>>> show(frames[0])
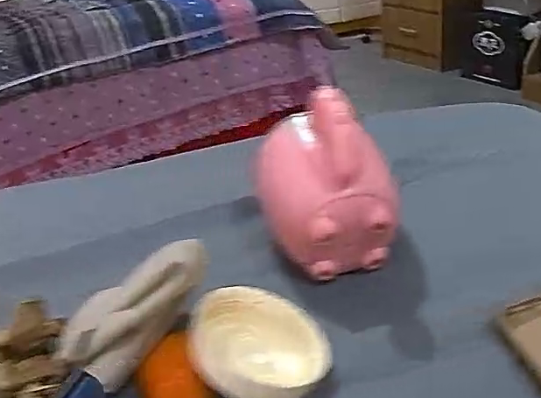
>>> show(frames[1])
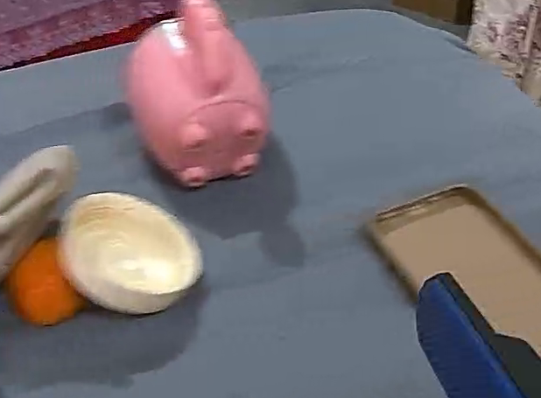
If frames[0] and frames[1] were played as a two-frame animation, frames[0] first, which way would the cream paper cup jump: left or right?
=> left
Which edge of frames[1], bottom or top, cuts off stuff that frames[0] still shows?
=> top
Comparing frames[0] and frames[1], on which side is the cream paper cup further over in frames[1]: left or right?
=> left
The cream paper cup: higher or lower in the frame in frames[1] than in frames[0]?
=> higher
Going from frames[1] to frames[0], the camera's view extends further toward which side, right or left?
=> left
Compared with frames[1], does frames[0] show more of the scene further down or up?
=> up
